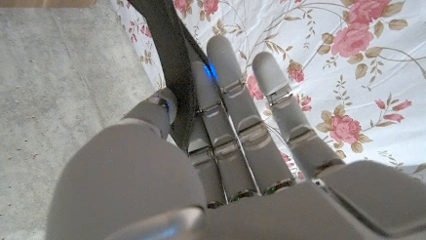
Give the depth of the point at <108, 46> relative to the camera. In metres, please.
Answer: Roughly 0.829 metres.
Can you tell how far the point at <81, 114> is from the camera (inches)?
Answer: Roughly 27.7 inches.
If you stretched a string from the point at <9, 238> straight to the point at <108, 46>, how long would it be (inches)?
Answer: Roughly 25.3 inches.
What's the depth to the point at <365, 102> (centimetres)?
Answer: Roughly 41.8 centimetres.
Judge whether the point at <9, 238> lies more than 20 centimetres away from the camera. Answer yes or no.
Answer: Yes.
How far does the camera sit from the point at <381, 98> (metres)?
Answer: Roughly 0.402 metres.
